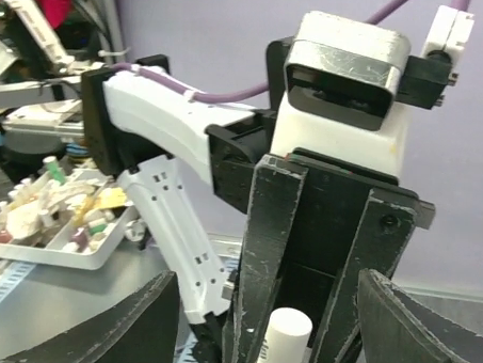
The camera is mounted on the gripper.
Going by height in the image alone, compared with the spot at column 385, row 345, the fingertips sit higher.
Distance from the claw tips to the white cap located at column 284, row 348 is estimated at 1.1 inches.
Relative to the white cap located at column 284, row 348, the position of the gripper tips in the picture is higher.
